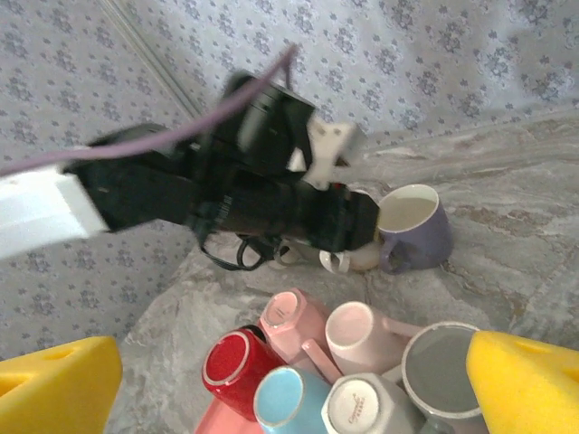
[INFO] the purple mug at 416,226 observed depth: 42.2 cm
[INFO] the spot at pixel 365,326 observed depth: 33.8 cm
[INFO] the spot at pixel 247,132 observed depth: 25.5 cm
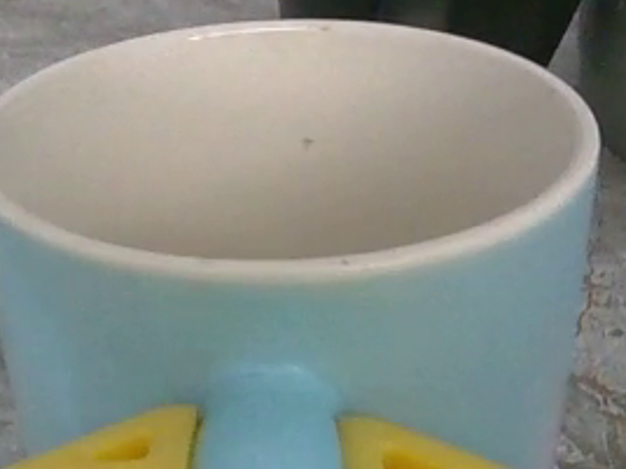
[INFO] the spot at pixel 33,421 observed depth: 11.7 cm
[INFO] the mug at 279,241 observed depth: 16.4 cm
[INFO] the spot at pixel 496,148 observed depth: 14.3 cm
